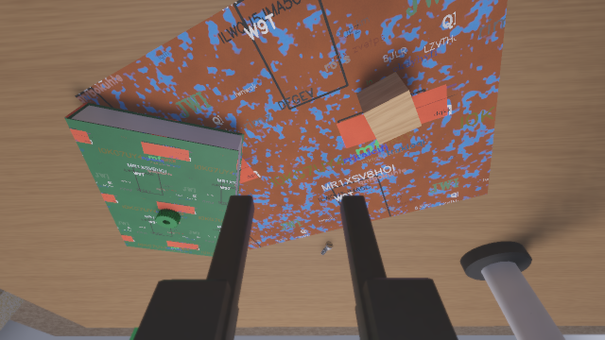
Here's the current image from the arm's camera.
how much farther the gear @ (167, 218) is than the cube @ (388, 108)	8.9cm.
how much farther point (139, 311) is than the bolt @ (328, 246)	22.6cm.
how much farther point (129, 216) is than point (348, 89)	7.8cm.
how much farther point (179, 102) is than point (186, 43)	3.2cm.
